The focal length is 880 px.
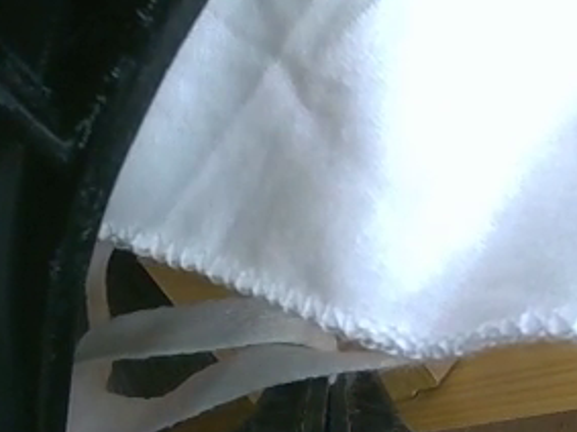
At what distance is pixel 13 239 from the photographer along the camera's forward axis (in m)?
0.085

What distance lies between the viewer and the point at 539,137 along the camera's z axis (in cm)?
7.9

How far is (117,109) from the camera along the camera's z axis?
0.072 meters

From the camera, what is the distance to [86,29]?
0.072 meters

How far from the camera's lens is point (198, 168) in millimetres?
80

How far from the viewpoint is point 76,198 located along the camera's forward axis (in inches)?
3.11
